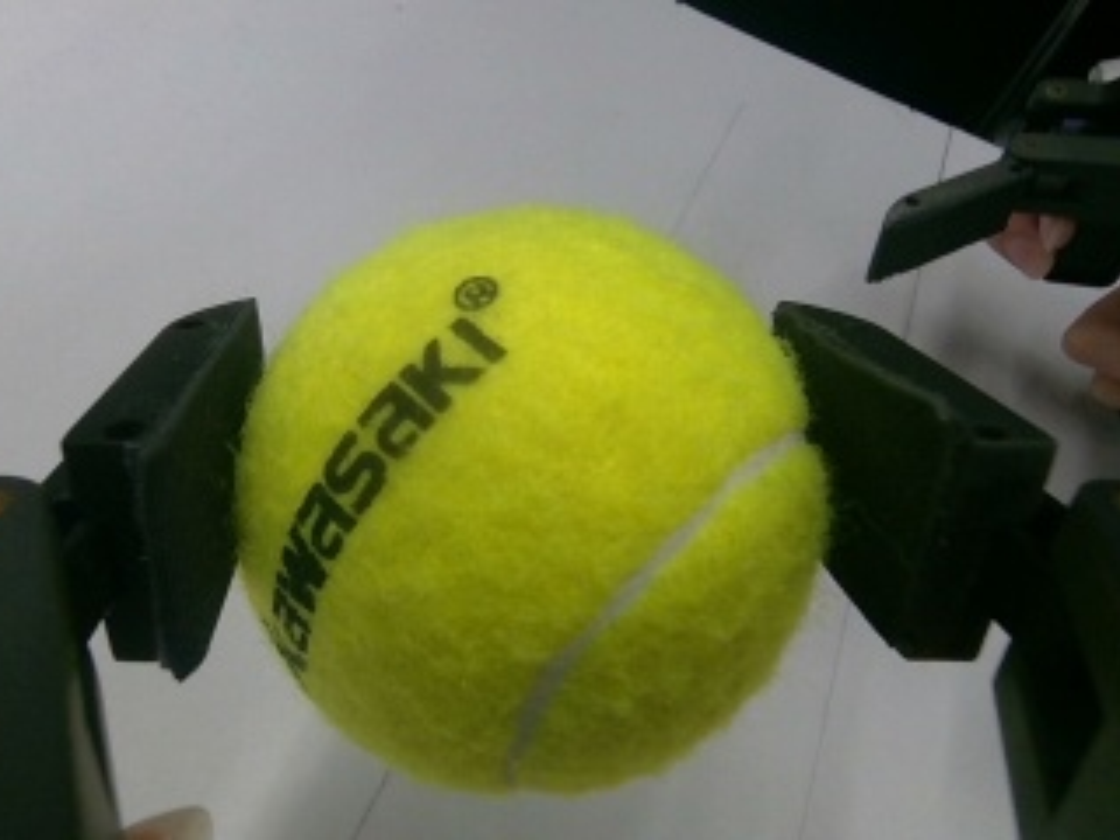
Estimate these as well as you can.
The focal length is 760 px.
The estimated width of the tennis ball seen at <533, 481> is 7 centimeters.
